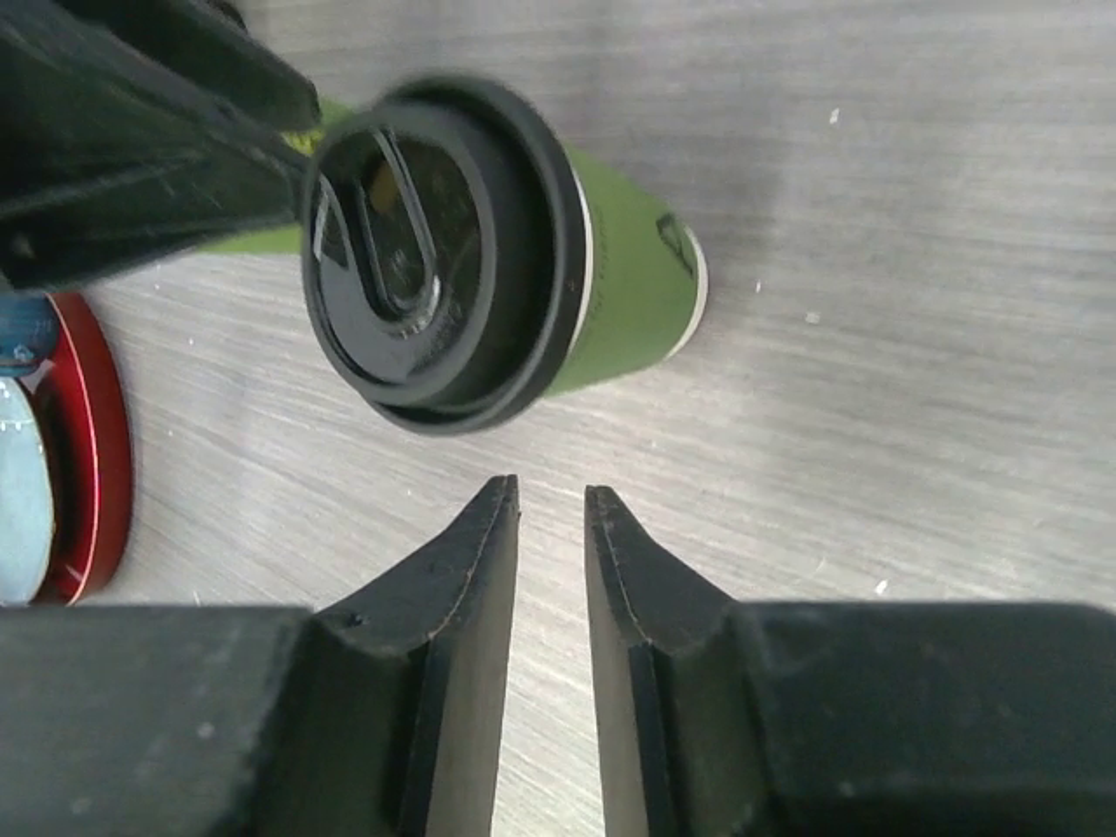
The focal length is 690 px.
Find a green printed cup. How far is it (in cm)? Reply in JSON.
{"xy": [510, 274], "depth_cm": 14.7}
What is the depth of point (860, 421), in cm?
22.1
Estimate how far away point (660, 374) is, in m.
0.260
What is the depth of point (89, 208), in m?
0.162
